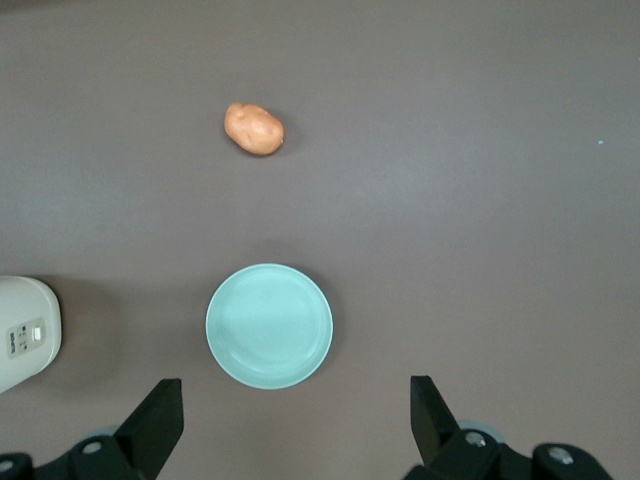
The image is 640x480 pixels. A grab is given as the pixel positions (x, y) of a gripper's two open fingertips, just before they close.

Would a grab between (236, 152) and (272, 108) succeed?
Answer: Yes

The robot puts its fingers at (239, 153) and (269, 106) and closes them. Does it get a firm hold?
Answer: Yes

